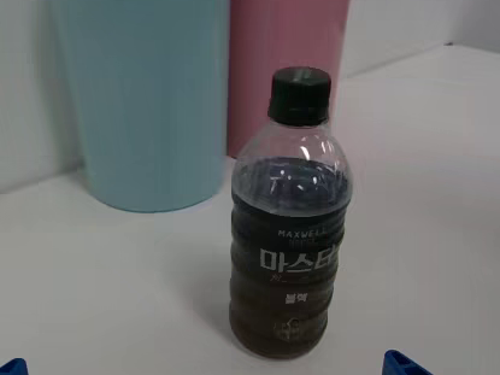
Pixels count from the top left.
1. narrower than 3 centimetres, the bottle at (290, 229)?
No
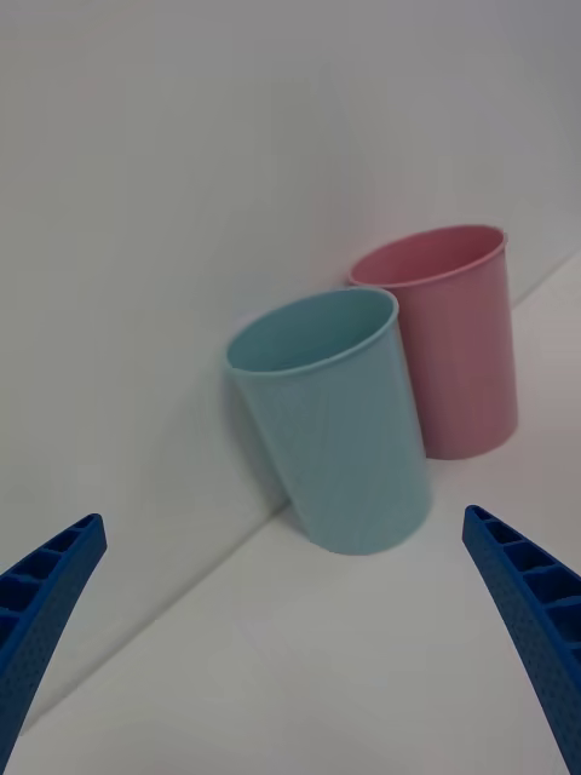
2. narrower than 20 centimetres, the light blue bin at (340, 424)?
Yes
